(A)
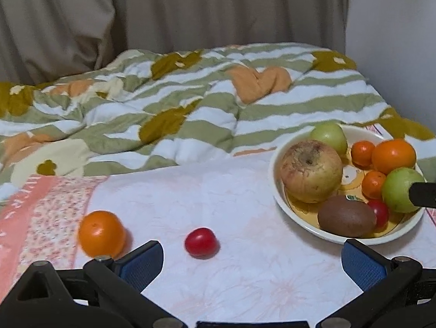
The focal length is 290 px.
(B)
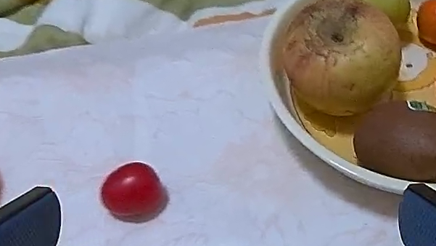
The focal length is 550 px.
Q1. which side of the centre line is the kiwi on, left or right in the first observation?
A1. right

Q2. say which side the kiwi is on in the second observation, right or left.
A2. right

